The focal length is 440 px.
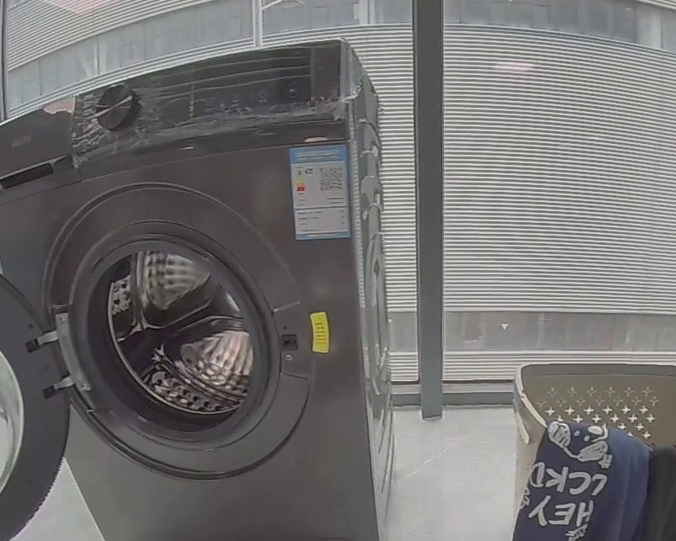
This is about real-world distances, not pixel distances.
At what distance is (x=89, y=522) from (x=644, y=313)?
1.748m

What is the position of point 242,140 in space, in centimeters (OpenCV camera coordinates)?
(-11.6, -15.9, 54.9)

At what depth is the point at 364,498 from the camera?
0.621m

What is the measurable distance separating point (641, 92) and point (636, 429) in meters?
1.031

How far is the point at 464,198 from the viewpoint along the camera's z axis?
129.2cm

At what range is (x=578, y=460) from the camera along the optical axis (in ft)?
1.558

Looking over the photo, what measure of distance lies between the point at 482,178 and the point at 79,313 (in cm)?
107.4

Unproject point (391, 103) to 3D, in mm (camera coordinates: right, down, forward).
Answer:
(136, -467, 1235)

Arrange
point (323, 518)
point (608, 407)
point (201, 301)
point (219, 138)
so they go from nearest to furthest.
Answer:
point (219, 138)
point (323, 518)
point (608, 407)
point (201, 301)

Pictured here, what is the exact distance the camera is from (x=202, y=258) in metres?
0.595

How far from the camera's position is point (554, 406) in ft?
2.404

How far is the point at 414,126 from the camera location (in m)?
1.151

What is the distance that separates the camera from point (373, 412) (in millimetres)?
617

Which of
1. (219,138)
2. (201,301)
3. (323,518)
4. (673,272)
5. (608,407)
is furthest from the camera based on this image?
(673,272)

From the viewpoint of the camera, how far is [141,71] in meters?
1.342

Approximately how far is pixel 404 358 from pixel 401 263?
309 mm

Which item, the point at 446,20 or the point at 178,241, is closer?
the point at 178,241

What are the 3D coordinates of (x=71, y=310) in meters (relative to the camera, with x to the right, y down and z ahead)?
(-0.418, 0.042, 0.660)

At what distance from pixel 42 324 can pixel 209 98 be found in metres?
0.417

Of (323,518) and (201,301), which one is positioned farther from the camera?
(201,301)

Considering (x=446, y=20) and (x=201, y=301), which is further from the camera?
(x=446, y=20)

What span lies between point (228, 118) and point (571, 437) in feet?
1.922

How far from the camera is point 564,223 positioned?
1250 mm
